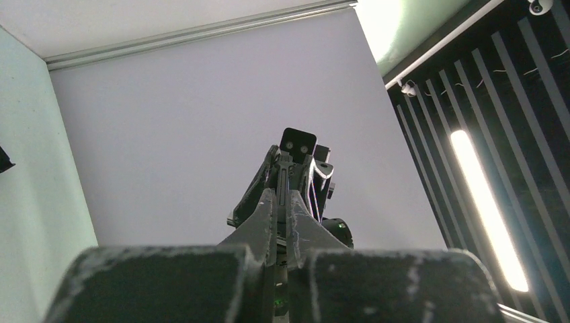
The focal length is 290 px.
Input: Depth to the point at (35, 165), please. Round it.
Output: 0.55 metres
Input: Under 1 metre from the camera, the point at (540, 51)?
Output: no
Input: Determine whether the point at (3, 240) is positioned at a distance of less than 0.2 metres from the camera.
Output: no
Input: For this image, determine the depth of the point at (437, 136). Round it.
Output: 2.76 metres
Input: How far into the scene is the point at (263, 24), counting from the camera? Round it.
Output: 0.91 metres
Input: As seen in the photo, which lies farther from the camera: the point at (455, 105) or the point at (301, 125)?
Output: the point at (455, 105)
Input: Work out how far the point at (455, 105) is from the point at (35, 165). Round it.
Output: 2.87 metres
